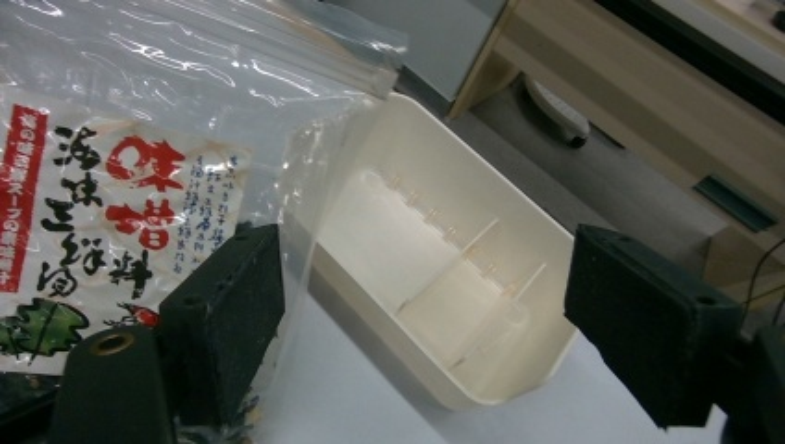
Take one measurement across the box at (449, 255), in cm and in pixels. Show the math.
Actual span ≈ 15.7 cm
Edges: (375, 330), (516, 189)
Apparent span = √((516 − 375)² + (330 − 189)²) = 199 px
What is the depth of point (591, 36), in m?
1.182
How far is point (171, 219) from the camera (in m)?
0.181
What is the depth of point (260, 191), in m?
0.192
